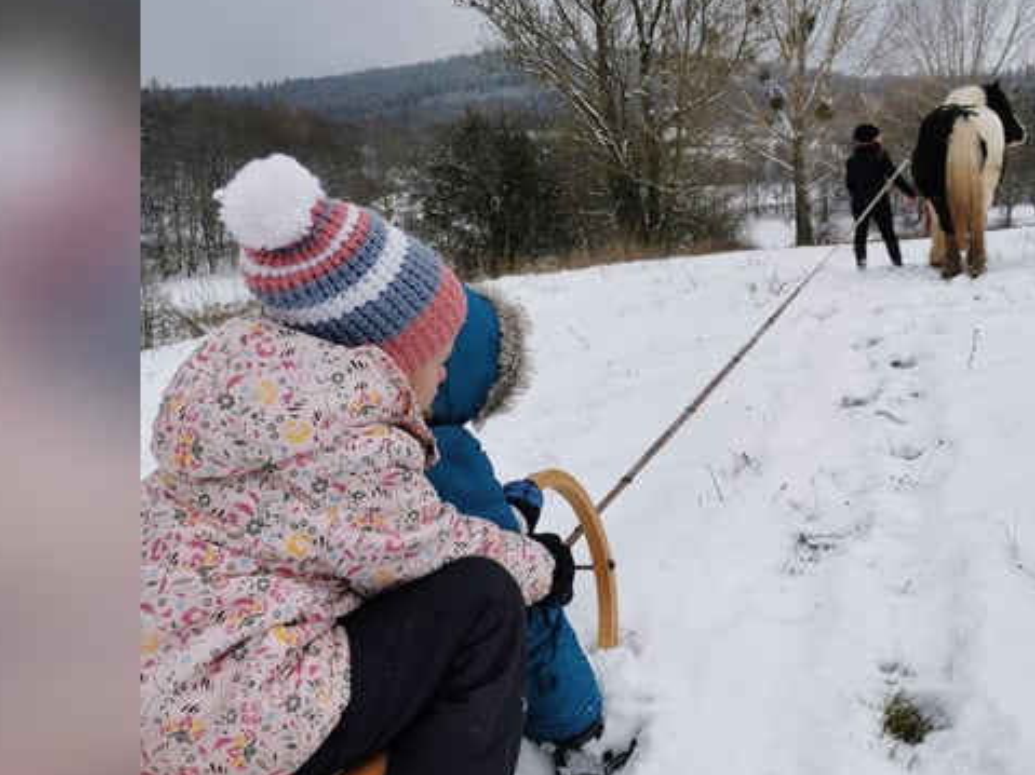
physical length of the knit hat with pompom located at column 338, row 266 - 12.2 in
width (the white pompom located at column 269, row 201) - 4.3 in
